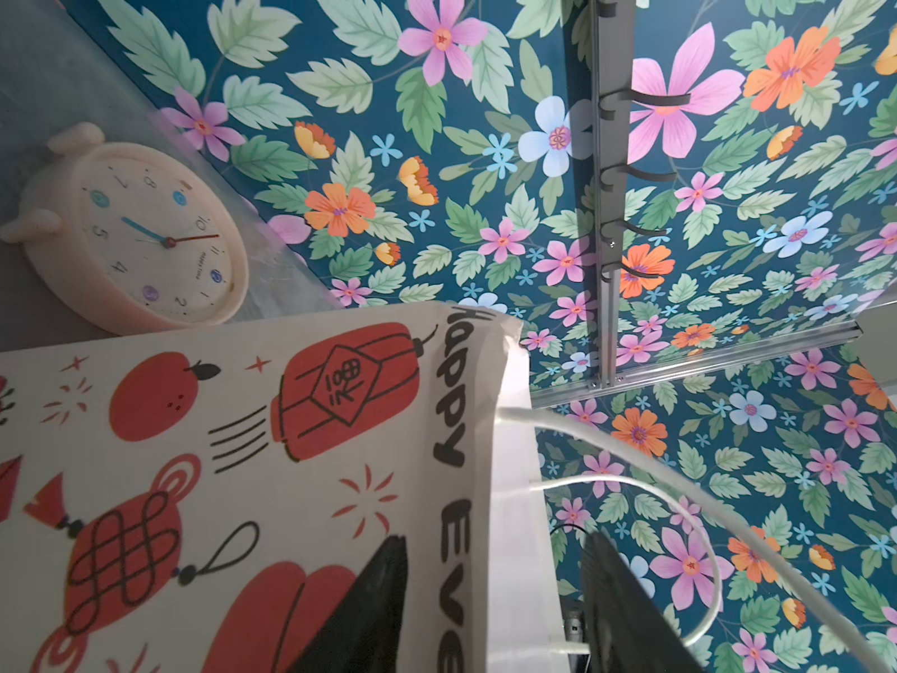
Self-check: in my camera frame, up or down to aim at the cream clock? Answer: Up, in its own frame.
From the tips of the fingers, how far forward along the approach axis is the cream clock? Answer: Still 190 mm.
The gripper needs to line up with the cream clock; what side-to-side move does that take? Answer: Should be 240 mm to the left.
